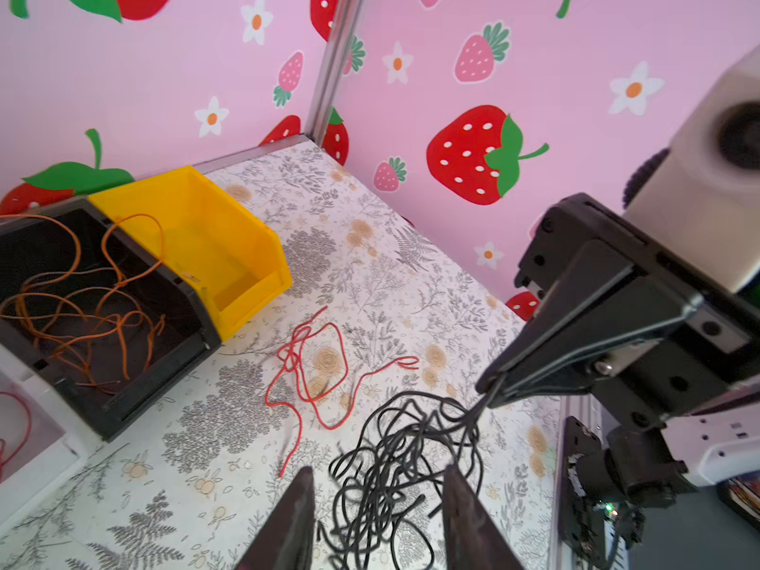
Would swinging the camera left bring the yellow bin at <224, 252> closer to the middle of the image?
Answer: yes
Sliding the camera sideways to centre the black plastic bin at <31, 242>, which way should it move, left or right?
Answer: left
